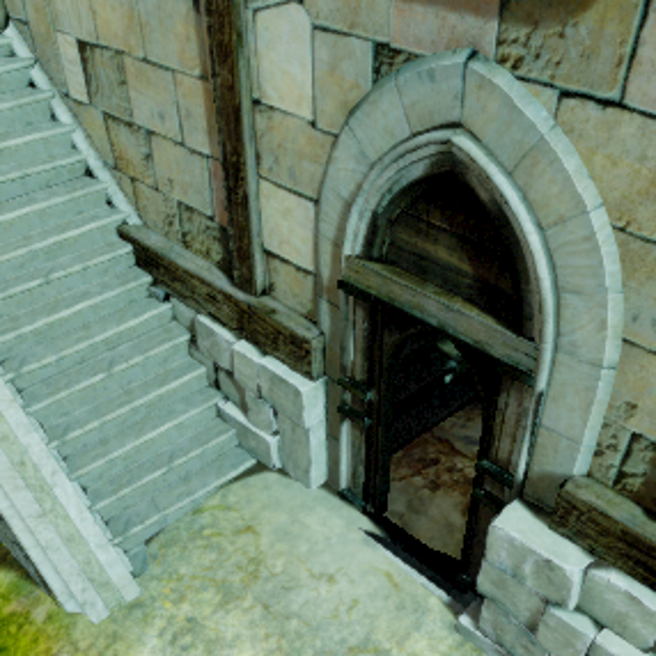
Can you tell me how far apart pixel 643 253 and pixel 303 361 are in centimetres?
316

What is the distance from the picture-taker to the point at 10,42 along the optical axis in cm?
841

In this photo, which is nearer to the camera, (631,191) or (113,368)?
(631,191)

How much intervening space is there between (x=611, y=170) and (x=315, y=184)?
2.41 meters

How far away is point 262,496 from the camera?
23.5ft

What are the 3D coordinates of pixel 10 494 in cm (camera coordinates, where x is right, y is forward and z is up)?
(-270, 626, -146)

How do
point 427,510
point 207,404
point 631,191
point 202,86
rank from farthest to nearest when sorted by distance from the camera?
point 207,404
point 427,510
point 202,86
point 631,191

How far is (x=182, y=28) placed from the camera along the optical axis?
20.6ft

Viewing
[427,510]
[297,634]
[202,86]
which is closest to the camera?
[297,634]

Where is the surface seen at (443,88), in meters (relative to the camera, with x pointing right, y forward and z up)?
(0.69, 4.53, 1.36)

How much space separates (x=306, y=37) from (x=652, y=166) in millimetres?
2567

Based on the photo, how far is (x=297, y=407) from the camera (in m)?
6.55

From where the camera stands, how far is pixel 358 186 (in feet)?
17.6

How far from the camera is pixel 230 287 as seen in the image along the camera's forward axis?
696 centimetres

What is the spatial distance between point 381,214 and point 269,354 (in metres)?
2.05

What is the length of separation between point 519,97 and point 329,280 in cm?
226

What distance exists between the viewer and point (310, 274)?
6248 mm

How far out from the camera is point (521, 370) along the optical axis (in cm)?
474

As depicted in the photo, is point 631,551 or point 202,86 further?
point 202,86

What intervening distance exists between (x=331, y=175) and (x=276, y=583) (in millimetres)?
3509

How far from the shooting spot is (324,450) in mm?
6940

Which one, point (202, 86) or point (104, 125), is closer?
point (202, 86)

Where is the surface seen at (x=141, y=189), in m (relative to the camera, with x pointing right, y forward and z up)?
(-1.86, 7.80, 1.32)
